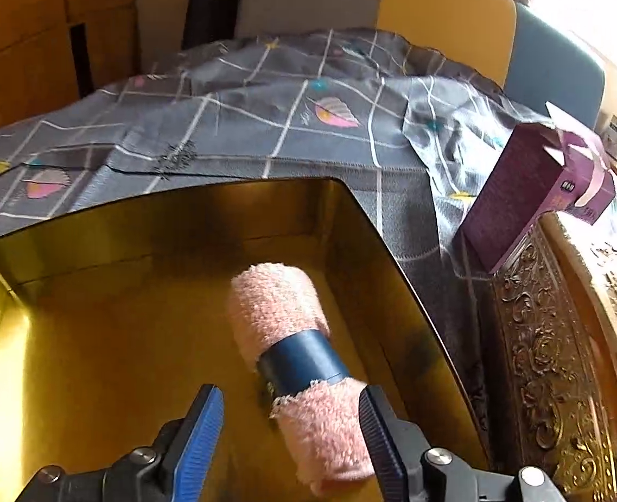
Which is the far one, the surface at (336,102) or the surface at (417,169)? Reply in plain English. Of the surface at (336,102) and the surface at (417,169), the more remote from the camera is the surface at (336,102).
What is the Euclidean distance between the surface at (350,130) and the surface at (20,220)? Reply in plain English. The 3D distance between the surface at (350,130) and the surface at (20,220) comes to 15.9 inches.
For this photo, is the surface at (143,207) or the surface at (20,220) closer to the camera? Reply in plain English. Looking at the surface at (143,207) and the surface at (20,220), the camera sits closer to the surface at (143,207).
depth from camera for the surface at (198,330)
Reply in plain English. The z-distance from the camera to the surface at (198,330) is 7.6 inches.
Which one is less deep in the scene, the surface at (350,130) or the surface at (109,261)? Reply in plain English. In the comparison between the surface at (350,130) and the surface at (109,261), the closer to the camera is the surface at (109,261).
